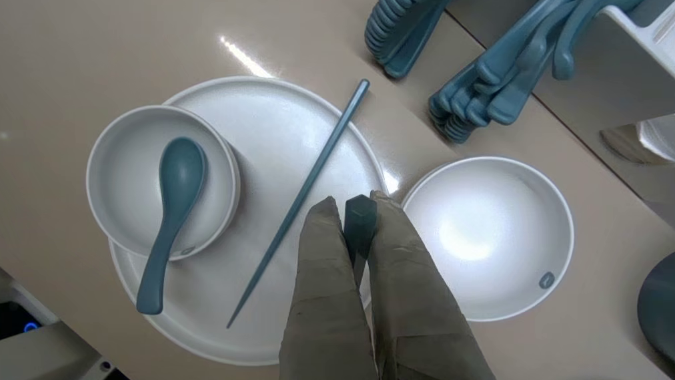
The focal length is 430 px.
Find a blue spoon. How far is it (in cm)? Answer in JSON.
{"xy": [168, 218], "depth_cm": 35.0}
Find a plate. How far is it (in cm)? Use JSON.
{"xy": [295, 124], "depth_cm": 36.3}
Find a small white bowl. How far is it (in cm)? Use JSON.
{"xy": [121, 171], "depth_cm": 35.0}
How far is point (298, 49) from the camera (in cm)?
36.3
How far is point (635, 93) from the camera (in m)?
0.251
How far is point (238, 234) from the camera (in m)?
0.379
